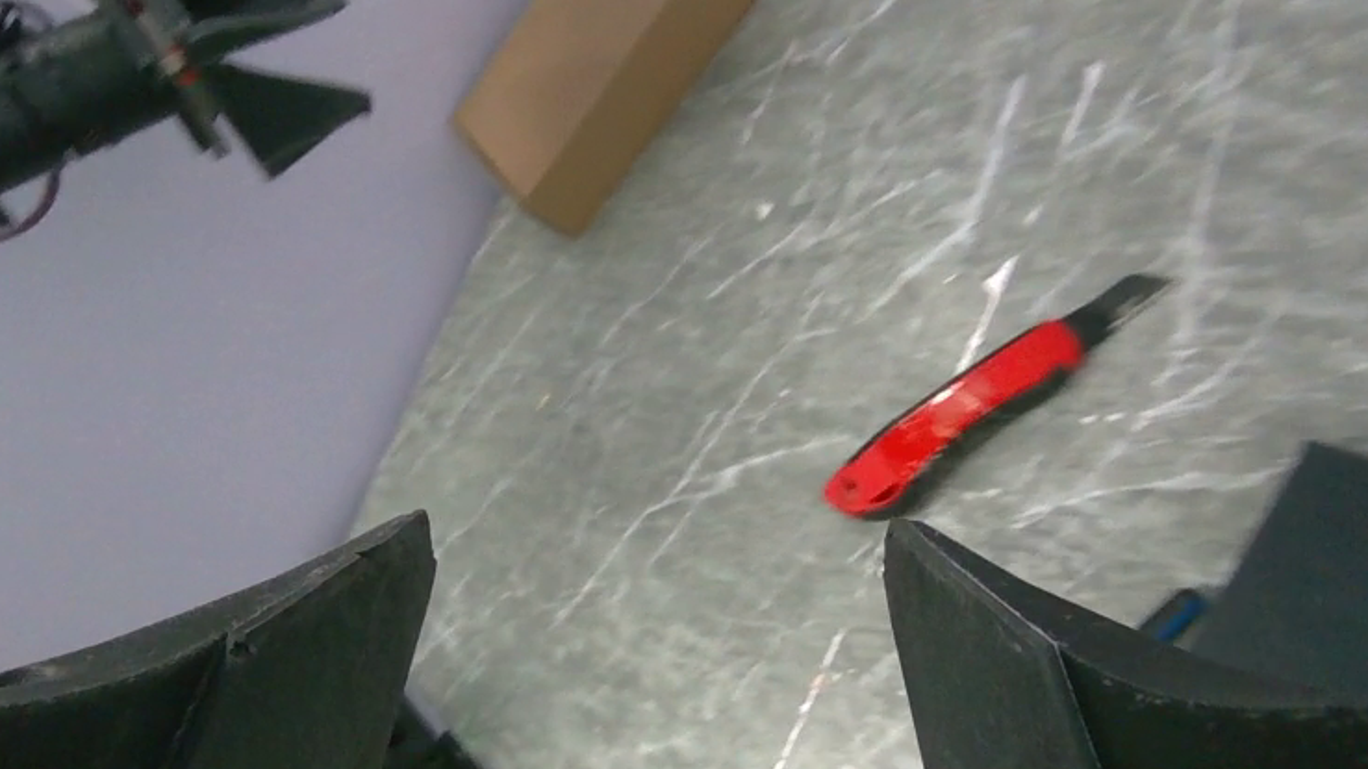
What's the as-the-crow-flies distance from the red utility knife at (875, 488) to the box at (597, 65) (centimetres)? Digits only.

39.9

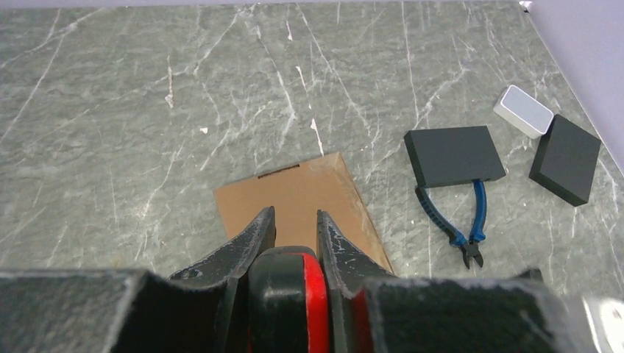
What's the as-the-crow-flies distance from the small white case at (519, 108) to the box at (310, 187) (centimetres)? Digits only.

45.9

